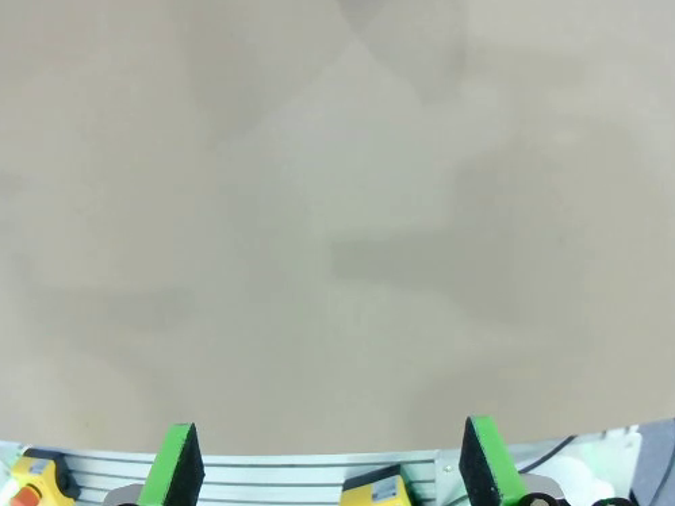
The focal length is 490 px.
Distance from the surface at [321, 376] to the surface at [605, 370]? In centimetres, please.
20.2 centimetres
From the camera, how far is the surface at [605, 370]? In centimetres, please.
30.3 centimetres
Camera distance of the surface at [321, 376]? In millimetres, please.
332 millimetres
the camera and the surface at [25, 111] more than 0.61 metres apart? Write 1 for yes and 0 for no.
0
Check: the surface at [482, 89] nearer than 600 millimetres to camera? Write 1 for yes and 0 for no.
1
